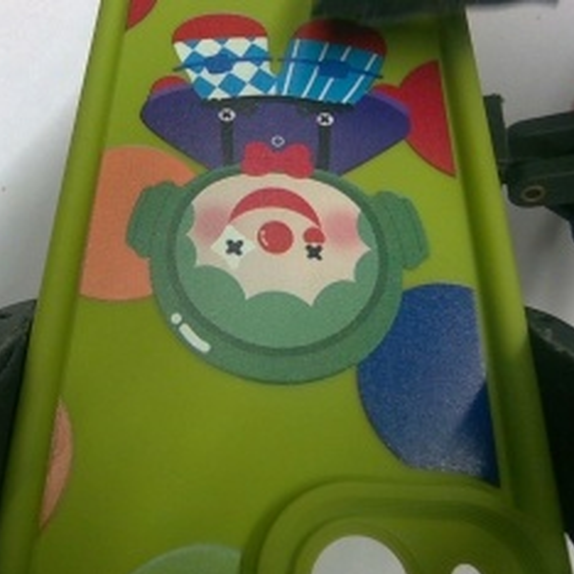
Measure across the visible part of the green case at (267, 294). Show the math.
Actual size: about 6.8 cm
Endpoints: (42, 294), (518, 294)
Apparent size = 518 - 42 = 476 px
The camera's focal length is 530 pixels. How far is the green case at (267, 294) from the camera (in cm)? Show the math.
Distance from the camera = focal length * actual size / apparent size = 530 * 6.8 / 476 = 7.6 cm
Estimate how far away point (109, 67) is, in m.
0.09
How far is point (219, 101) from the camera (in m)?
0.09
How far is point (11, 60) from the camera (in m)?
0.19
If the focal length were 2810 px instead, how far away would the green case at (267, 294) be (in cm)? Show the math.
Distance from the camera = focal length * actual size / apparent size = 2810 * 6.8 / 476 = 40.1 cm
